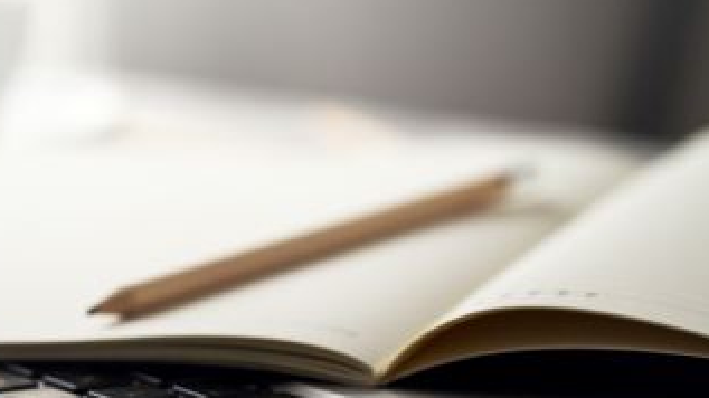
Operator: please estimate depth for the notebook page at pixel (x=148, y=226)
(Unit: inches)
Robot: ~22.9 inches
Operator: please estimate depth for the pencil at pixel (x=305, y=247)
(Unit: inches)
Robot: ~21.5 inches
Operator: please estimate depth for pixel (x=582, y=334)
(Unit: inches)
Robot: ~18.2 inches
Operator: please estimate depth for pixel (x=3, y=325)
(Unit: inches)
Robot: ~19.7 inches
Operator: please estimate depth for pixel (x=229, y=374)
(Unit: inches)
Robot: ~19.1 inches
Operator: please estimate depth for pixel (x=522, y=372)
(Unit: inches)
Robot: ~19.1 inches
